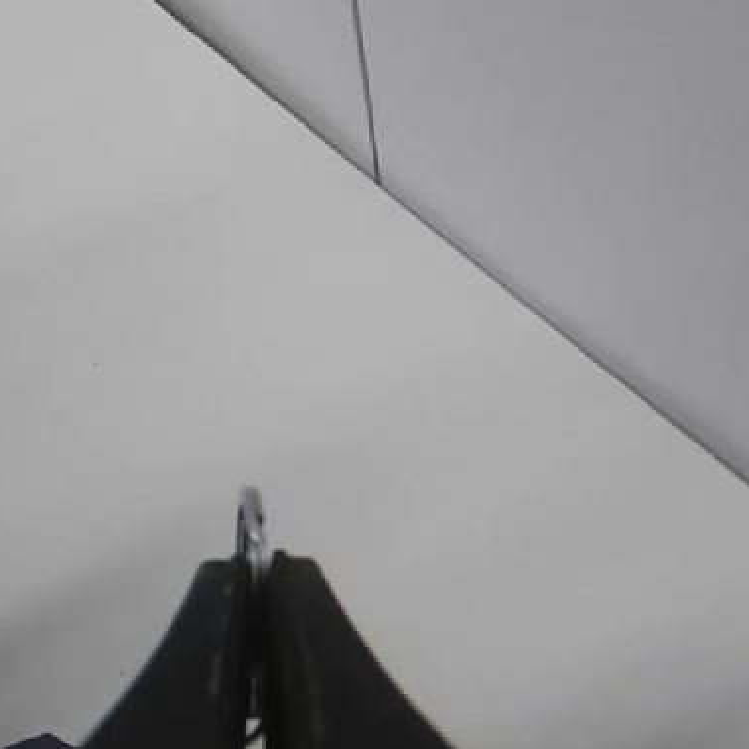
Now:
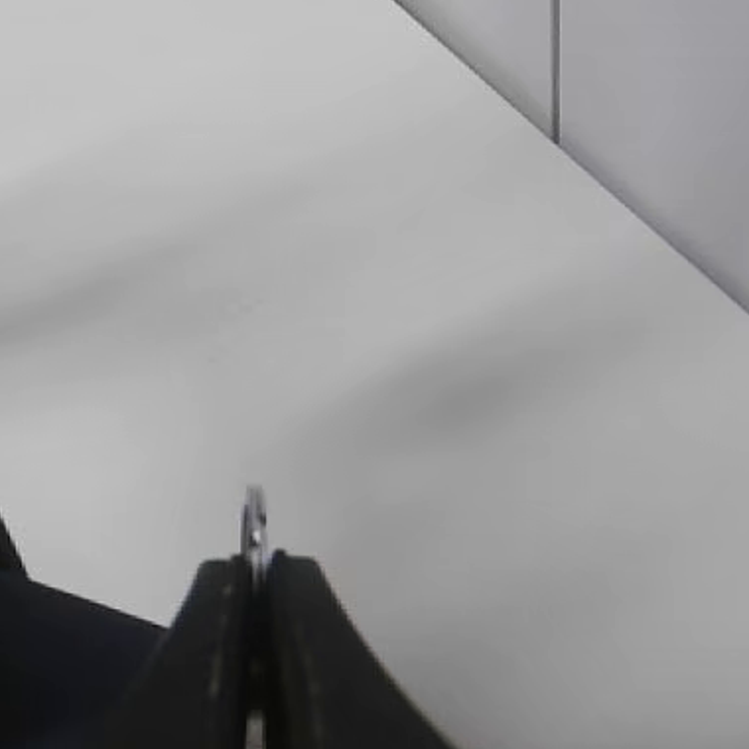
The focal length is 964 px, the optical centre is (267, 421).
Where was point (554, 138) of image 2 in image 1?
[378, 181]
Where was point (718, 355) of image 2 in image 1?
[539, 377]
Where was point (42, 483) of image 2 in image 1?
out of view
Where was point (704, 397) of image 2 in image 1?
[529, 417]
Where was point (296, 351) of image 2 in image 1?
[142, 402]
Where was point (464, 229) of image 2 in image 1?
[299, 271]
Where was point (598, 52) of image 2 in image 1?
[407, 97]
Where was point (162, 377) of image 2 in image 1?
[7, 438]
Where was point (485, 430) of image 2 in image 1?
[330, 466]
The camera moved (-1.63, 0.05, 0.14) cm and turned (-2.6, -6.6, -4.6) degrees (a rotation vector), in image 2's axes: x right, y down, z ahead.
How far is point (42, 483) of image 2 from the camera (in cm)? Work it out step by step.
Same point in image 1: out of view, so can't triangulate
Estimated depth ≈ 40.8 cm
